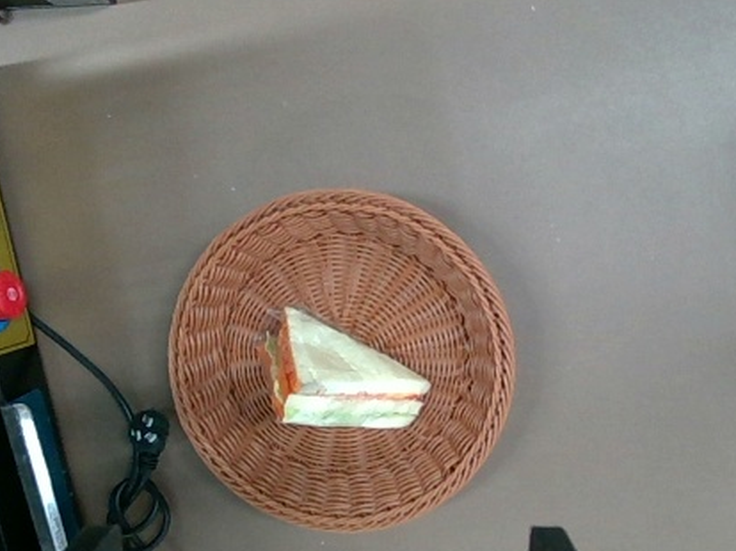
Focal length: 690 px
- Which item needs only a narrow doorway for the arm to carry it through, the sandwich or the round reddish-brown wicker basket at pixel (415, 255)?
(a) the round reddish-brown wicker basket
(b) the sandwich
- b
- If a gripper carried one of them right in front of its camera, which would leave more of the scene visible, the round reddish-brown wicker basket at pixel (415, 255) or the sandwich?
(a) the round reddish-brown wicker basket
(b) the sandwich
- b
